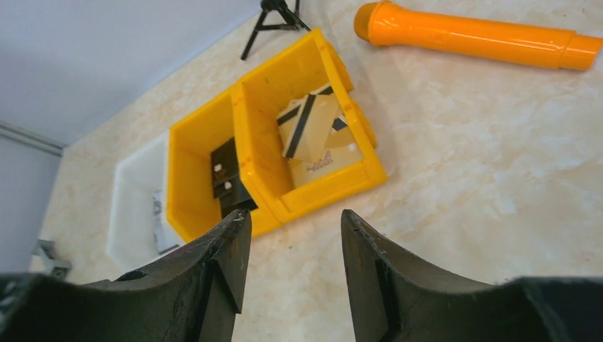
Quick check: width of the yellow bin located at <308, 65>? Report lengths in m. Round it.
About 0.13 meters
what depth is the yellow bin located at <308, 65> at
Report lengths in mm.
About 366 millimeters
